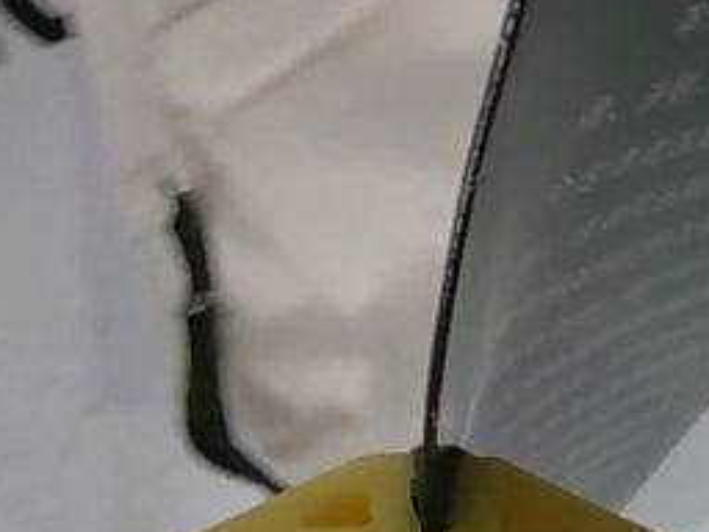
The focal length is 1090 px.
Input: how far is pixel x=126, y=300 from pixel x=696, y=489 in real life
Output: 34.8 cm
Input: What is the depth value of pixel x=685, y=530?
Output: 33.3 cm
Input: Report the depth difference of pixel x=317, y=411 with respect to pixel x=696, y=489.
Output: 10.6 cm
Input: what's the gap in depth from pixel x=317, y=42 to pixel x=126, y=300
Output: 23.0 cm
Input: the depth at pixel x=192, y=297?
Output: 46.9 cm
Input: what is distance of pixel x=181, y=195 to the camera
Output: 47.1 cm
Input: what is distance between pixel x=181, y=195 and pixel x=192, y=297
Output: 4.4 cm
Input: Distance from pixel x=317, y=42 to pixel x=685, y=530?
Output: 19.3 cm
